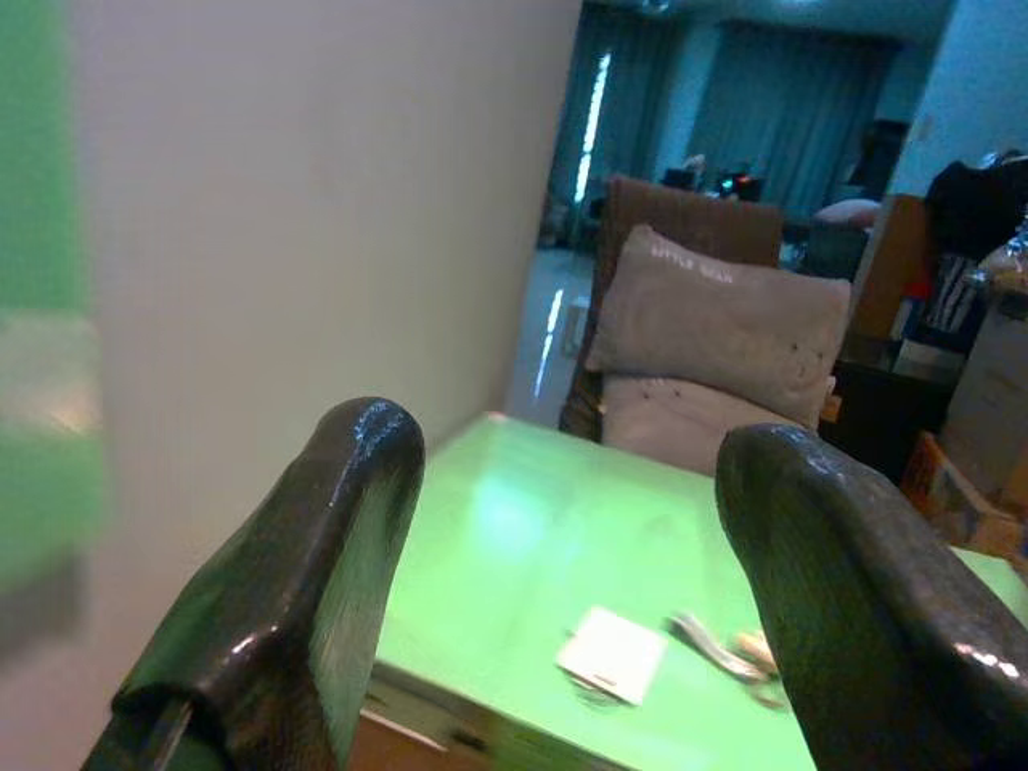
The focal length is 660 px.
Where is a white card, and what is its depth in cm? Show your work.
Location: (612, 654)
Edges: (574, 636), (654, 672)
Size in pixels = sqrt((654 - 574)**2 + (672 - 636)**2) = 88 px
Real size ~ 5.7 cm
Distance = focal length * real size / size in pixels = 660 * 5.7 / 88 = 42.8 cm
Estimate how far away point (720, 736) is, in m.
0.39
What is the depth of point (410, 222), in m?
0.51
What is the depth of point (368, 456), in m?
0.08
